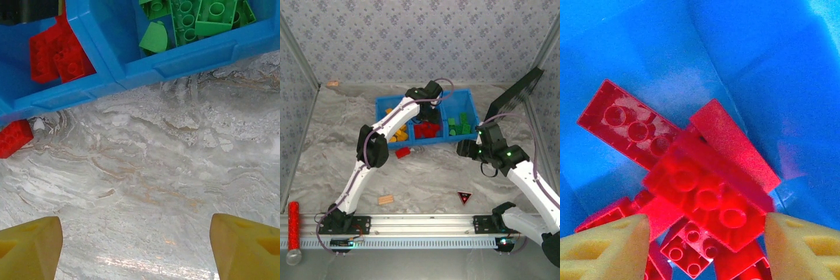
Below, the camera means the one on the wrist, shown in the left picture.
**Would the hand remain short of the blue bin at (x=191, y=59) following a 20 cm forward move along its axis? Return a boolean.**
False

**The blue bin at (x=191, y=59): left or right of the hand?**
Right

